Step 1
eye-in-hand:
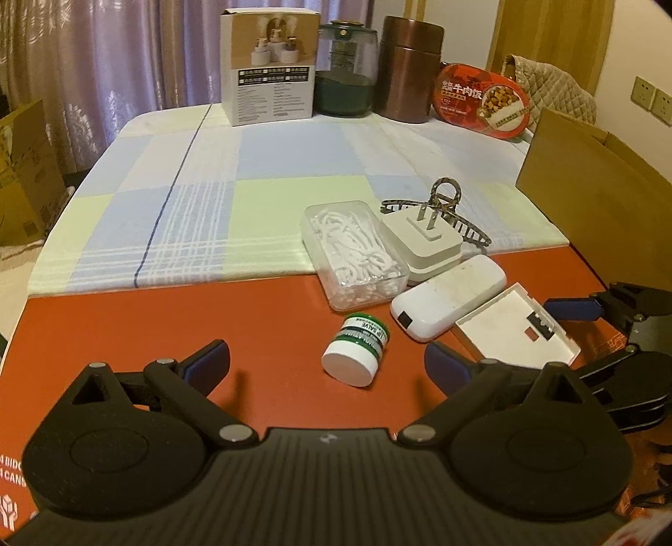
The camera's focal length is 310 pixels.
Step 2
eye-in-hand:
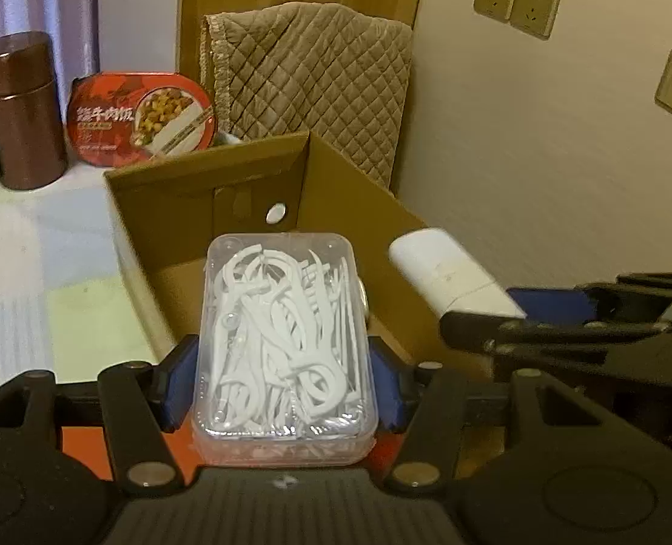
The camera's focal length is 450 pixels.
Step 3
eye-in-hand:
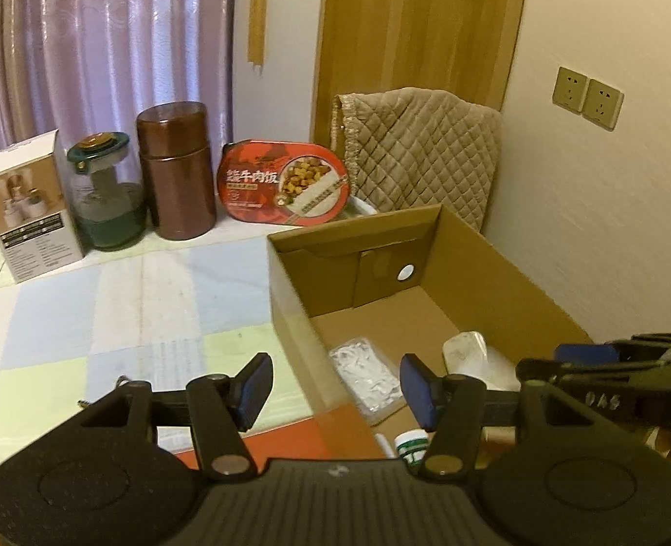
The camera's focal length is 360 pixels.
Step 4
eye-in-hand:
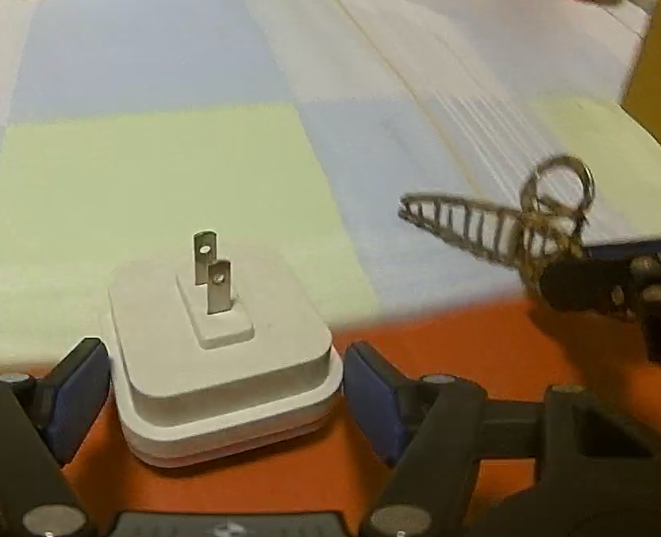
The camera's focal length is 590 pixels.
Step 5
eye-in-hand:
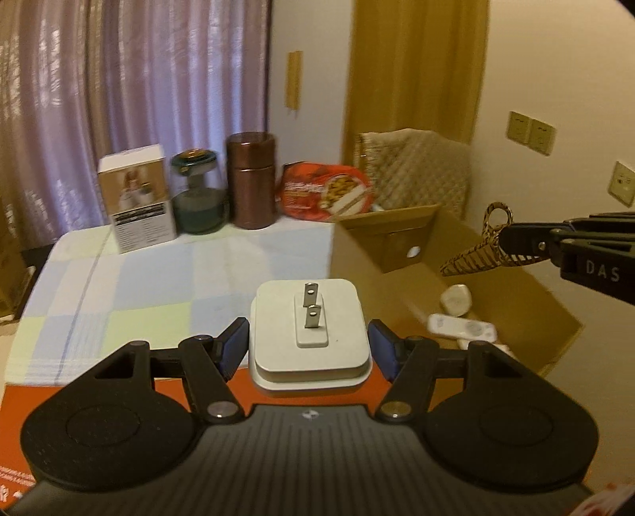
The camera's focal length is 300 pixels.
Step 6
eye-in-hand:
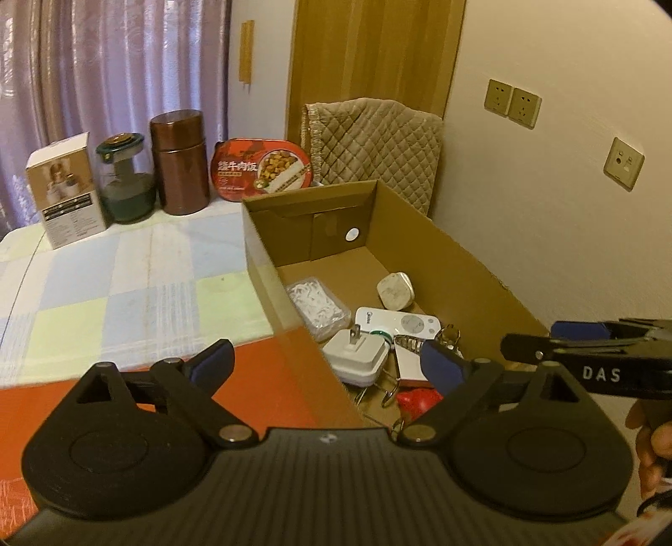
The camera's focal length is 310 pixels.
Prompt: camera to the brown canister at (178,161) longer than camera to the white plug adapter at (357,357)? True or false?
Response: true

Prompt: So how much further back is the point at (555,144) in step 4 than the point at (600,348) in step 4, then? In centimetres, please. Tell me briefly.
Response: The gap is 9 centimeters.

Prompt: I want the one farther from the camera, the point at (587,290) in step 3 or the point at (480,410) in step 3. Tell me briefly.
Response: The point at (587,290) in step 3 is further.

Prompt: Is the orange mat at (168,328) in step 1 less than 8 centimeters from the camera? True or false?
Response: false

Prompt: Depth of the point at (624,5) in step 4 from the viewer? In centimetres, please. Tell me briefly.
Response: Around 52 centimeters.

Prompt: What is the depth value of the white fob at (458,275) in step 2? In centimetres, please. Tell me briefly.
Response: I'd estimate 22 centimeters.

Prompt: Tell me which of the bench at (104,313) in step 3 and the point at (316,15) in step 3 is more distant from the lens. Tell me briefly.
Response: The point at (316,15) in step 3, by depth.

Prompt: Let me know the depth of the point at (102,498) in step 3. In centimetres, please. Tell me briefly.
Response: Its depth is about 4 centimeters.

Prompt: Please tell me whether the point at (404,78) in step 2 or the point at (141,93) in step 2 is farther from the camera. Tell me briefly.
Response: The point at (404,78) in step 2 is further.

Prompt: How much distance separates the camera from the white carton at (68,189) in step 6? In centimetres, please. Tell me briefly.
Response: About 41 centimeters.

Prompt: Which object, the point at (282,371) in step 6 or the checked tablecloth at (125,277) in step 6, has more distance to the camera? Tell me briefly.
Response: Farther: the checked tablecloth at (125,277) in step 6

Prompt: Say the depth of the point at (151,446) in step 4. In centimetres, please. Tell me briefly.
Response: Around 14 centimeters.

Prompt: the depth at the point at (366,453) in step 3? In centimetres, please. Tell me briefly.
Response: 21 centimeters or so.

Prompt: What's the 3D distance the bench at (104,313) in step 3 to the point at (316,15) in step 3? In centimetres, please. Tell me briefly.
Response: Approximately 56 centimeters.

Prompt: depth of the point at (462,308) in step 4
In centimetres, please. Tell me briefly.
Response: Roughly 22 centimeters.

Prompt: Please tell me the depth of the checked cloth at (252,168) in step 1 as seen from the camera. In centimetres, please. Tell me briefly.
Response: I'd estimate 34 centimeters.

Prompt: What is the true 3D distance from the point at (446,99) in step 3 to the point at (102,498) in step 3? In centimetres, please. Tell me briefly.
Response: Looks like 76 centimeters.

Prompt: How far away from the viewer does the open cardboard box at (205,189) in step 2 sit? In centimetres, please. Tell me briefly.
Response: That's 40 centimeters.

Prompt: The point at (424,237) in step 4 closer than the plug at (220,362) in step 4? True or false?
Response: false

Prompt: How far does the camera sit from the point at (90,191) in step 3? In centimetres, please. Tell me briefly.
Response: Estimated at 41 centimeters.

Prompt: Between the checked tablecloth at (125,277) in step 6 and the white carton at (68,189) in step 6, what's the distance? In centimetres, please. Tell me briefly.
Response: ~21 centimeters

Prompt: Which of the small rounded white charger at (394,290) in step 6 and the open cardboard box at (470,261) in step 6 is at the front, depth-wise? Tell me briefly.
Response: Looks like the open cardboard box.

